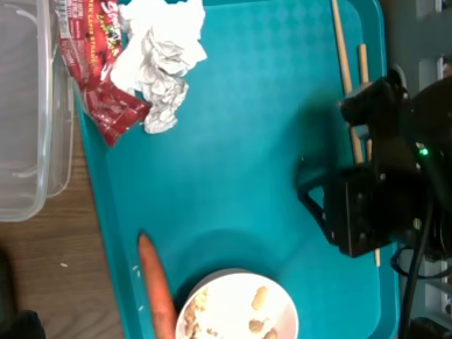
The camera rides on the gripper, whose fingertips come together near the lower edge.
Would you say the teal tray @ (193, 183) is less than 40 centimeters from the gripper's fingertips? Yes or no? yes
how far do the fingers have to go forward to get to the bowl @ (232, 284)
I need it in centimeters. 24.1 centimeters
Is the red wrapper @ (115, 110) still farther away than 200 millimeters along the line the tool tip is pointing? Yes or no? yes
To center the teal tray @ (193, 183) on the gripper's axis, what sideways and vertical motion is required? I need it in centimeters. left: 3.0 centimeters; down: 8.2 centimeters
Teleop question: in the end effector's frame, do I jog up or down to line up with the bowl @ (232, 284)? down
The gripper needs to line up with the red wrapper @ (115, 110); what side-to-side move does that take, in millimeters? left: 94 millimeters
